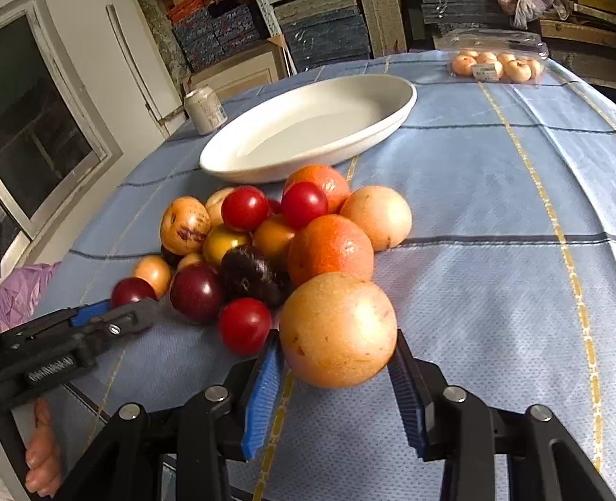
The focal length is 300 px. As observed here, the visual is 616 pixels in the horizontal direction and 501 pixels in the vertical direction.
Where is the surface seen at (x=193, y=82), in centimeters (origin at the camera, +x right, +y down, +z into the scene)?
(-66.7, -95.3, 140.5)

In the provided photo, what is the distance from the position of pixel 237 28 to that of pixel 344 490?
5.791 ft

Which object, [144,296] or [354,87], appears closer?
[144,296]

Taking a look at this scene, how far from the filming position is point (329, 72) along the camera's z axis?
559 millimetres

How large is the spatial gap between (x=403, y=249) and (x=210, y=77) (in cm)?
160.0

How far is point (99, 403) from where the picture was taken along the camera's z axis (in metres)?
0.17

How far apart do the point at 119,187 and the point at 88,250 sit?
177 millimetres

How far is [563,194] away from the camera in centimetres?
15.8

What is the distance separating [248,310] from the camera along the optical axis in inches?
6.15

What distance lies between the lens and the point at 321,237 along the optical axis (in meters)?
0.15

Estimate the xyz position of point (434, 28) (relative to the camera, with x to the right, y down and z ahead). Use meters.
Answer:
(0.517, -0.977, 0.940)

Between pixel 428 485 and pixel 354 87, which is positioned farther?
pixel 354 87

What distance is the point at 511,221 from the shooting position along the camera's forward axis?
6.38 inches

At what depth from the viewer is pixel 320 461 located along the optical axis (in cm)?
11.1

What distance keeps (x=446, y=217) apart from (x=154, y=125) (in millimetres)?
1661

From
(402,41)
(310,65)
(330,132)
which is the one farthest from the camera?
(310,65)

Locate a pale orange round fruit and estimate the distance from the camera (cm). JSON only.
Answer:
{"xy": [338, 330], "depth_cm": 9.4}

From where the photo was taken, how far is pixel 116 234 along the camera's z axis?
0.37m
